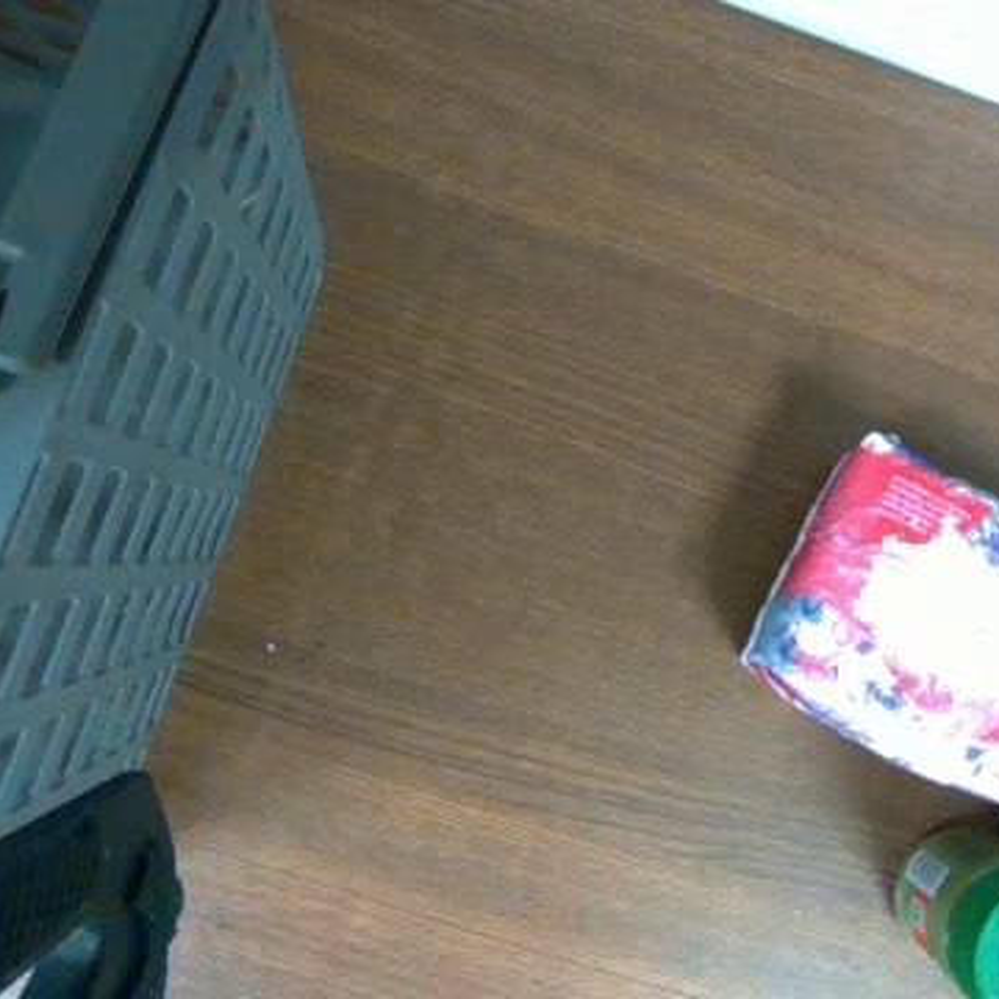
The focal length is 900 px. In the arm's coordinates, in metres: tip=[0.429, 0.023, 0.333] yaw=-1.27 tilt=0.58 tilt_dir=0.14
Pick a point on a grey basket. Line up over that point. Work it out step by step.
Grey basket: at (26, 220)
Spot straight below the gripper: (545, 651)
Offset right in the image: about -0.110 m
Offset up in the image: about 0.097 m
Image right, in the arm's axes = (cos(yaw), sin(yaw)) = (cos(-1.27), sin(-1.27)) = (0.296, -0.955)
Image up, in the arm's axes = (-sin(yaw), cos(yaw)) = (0.955, 0.296)
Move = offset right * image right + offset up * image up = -0.110 * (0.296, -0.955) + 0.097 * (0.955, 0.296) = (0.060, 0.134) m
Goal = tip + move = (0.429, 0.023) + (0.060, 0.134) = (0.489, 0.157) m
Length of the move = sqrt(0.060^2 + 0.134^2) = 0.147 m
Already lined up (within 0.02 m)? 0.147 >= 0.02, so no
